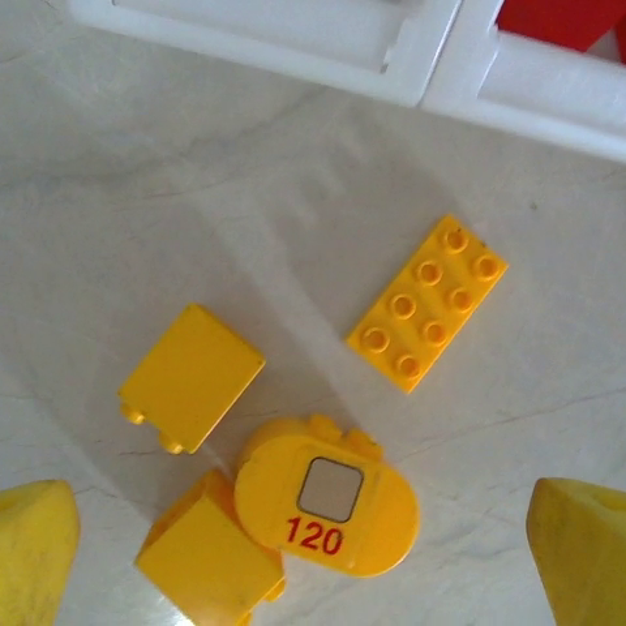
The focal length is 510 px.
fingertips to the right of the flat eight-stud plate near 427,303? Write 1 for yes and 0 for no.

0

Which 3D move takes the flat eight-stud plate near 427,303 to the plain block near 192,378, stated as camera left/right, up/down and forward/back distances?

left 3.2 inches, down 1.0 inches and back 1.1 inches

